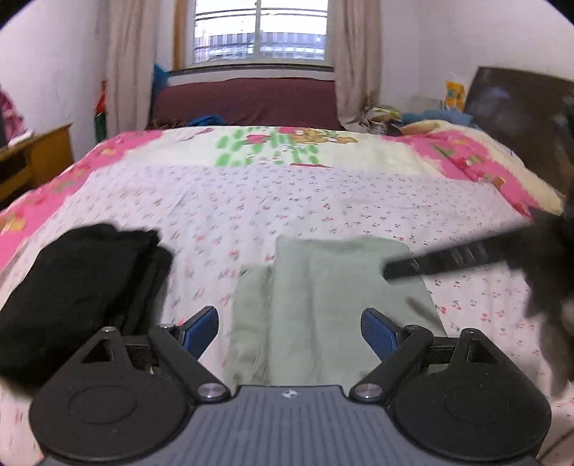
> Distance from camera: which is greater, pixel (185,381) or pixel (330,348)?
Pixel (330,348) is further.
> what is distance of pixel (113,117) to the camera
Approximately 1732 mm.
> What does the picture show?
A robot gripper's dark fingers are above a bed with a patterned cover, where a grey-green garment and a black cloth item lie, with a window and curtains behind.
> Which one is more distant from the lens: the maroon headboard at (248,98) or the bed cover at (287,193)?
The maroon headboard is deeper.
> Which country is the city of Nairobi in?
Kenya
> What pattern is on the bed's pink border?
A floral pattern
